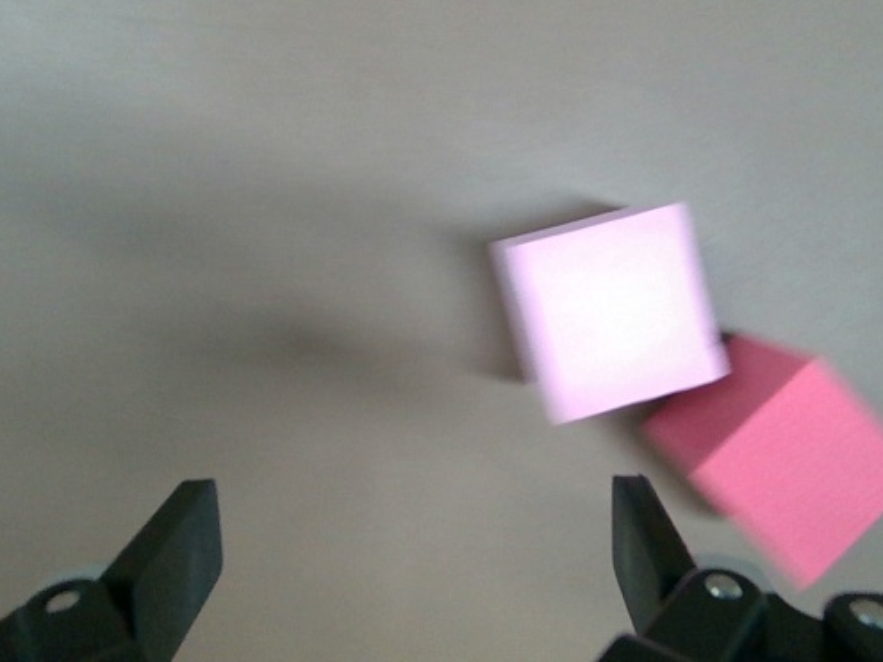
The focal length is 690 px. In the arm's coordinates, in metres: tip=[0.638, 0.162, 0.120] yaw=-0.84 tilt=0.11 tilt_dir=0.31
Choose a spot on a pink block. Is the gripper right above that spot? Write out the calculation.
Pink block: pixel (782, 446)
Spot straight below the gripper: (421, 375)
Error right in the picture ≈ 0.126 m
Error up in the picture ≈ -0.017 m
Picture right, in the arm's axes = (cos(yaw), sin(yaw)) = (cos(-0.84), sin(-0.84)) = (0.667, -0.745)
Picture up, in the arm's axes = (-sin(yaw), cos(yaw)) = (0.745, 0.667)
Move = error right × picture right + error up × picture up = 0.126 × (0.667, -0.745) + (-0.017) × (0.745, 0.667) = (0.071, -0.105) m
Goal = tip + move = (0.638, 0.162) + (0.071, -0.105) = (0.709, 0.057) m
Length of the move = √(0.071² + (-0.105)²) = 0.127 m
Lined up (within 0.02 m)? 0.127 ≥ 0.02, so no
